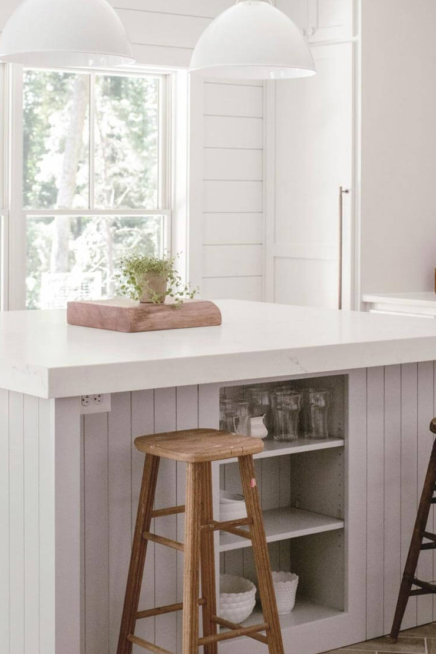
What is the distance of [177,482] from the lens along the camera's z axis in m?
3.31

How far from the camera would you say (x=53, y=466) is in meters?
2.97

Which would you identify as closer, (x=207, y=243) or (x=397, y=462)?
(x=397, y=462)

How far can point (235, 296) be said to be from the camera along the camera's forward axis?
6.54 meters

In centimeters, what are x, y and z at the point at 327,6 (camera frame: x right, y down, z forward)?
(56, -162, 605)

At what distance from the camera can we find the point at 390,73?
6.01 meters

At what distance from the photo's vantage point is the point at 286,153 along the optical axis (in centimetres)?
641

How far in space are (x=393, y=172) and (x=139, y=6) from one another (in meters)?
1.53

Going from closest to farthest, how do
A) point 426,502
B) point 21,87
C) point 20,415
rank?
point 20,415
point 426,502
point 21,87

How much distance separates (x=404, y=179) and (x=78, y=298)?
1756 mm

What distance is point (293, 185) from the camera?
6.38 meters

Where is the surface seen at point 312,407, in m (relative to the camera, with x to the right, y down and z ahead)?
(0.29, 0.24, 3.72)

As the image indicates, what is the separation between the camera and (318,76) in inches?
244

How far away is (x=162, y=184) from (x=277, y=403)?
2897 mm

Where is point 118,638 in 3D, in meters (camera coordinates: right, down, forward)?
(-0.26, 0.81, 3.25)

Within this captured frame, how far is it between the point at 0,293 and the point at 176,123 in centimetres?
134

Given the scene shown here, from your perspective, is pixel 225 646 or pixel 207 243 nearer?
pixel 225 646

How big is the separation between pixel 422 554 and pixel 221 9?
3.39 metres

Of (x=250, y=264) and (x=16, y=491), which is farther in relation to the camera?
(x=250, y=264)

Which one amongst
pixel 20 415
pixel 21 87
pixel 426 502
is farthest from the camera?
pixel 21 87

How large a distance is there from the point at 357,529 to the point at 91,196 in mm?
2876

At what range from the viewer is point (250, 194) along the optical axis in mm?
6553

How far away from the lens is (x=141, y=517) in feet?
10.4
